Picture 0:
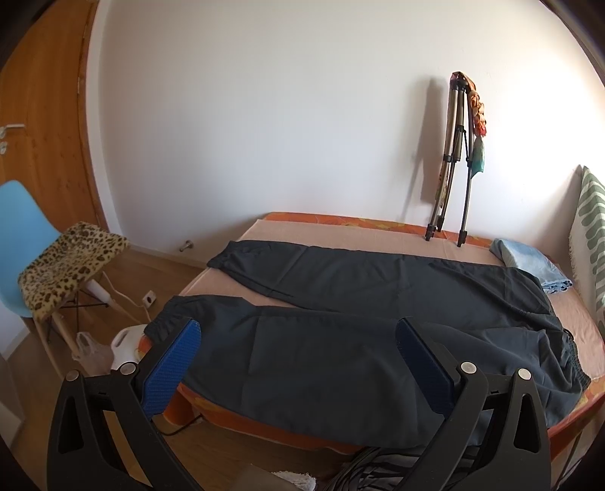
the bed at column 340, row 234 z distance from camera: 636 millimetres
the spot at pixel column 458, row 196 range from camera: 592 millimetres
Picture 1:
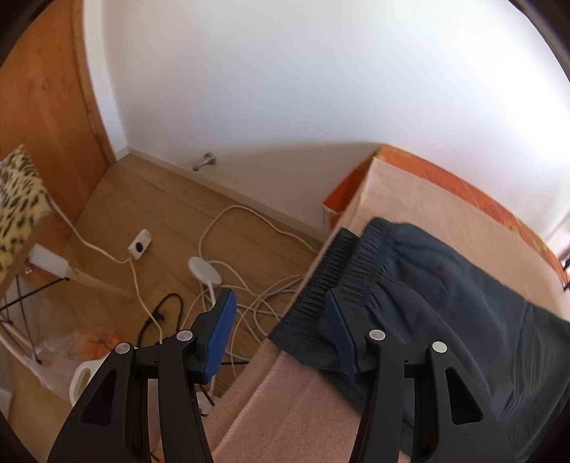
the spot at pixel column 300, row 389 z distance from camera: 116 millimetres
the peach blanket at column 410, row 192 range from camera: 243 millimetres
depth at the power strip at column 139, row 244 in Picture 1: 536 millimetres
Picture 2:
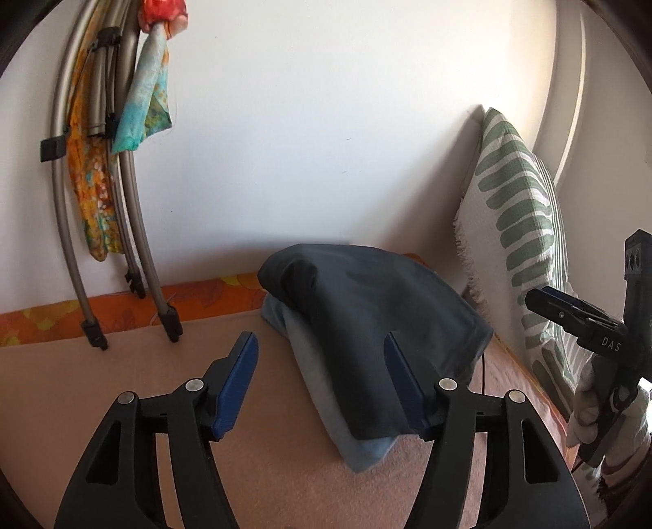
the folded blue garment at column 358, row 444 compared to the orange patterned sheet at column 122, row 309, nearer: the folded blue garment
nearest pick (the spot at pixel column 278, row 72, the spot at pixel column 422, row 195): the spot at pixel column 278, row 72
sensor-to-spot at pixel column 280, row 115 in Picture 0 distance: 645 millimetres
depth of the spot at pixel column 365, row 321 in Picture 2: 265 millimetres
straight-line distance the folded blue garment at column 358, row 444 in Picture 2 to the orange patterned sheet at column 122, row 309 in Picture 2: 342 millimetres
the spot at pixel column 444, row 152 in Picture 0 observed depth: 484 millimetres
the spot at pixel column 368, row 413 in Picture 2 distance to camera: 193 millimetres
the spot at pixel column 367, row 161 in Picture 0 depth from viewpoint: 644 millimetres
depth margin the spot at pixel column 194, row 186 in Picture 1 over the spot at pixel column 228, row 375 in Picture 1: 353 millimetres
